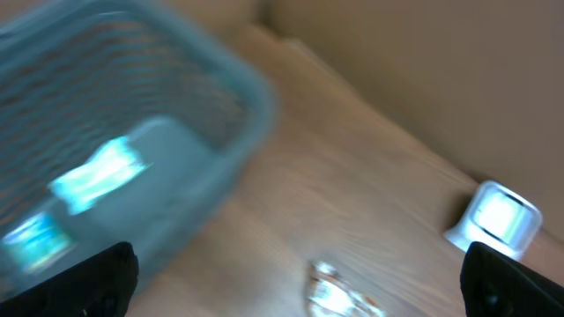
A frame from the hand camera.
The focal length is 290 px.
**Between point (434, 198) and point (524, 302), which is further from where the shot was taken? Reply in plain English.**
Point (434, 198) sits farther back.

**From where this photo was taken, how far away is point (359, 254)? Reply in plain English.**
About 53.5 centimetres from the camera.

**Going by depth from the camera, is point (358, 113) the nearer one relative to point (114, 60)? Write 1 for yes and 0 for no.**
0

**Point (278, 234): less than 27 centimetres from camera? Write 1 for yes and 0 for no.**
0

